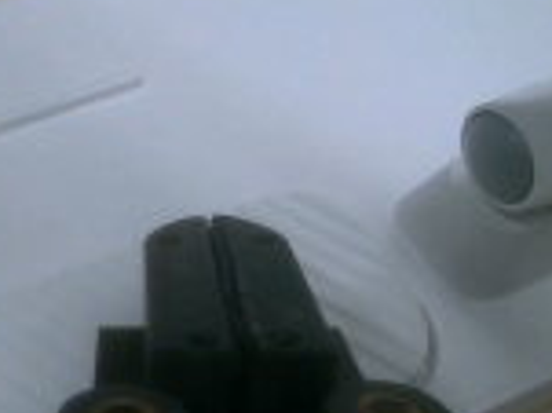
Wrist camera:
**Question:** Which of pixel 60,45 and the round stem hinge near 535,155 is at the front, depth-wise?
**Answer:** the round stem hinge near 535,155

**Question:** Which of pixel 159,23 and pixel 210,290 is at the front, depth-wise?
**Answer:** pixel 210,290

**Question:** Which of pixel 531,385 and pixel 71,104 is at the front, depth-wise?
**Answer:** pixel 531,385

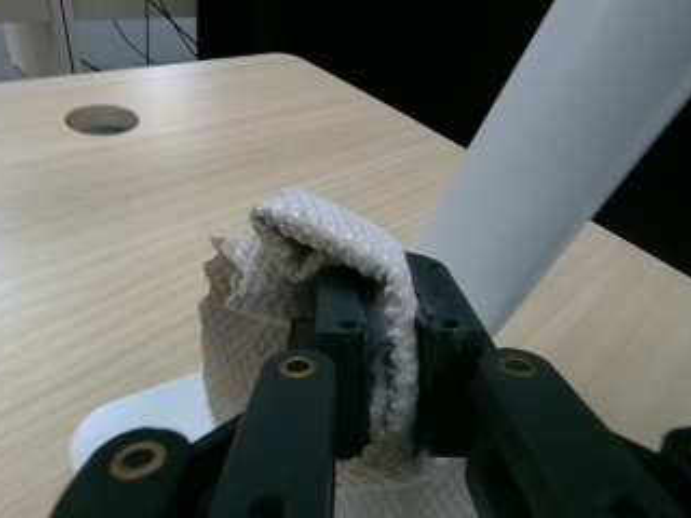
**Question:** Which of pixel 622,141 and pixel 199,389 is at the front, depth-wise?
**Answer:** pixel 622,141

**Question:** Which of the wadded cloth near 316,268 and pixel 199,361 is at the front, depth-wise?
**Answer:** the wadded cloth near 316,268

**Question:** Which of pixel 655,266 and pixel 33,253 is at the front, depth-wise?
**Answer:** pixel 33,253

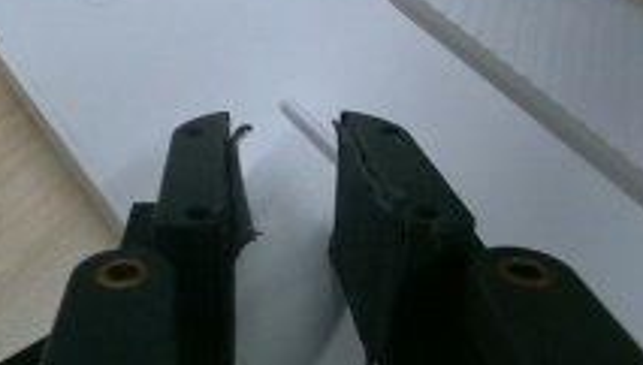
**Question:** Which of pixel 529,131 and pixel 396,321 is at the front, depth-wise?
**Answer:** pixel 396,321

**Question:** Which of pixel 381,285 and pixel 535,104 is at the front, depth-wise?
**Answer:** pixel 381,285

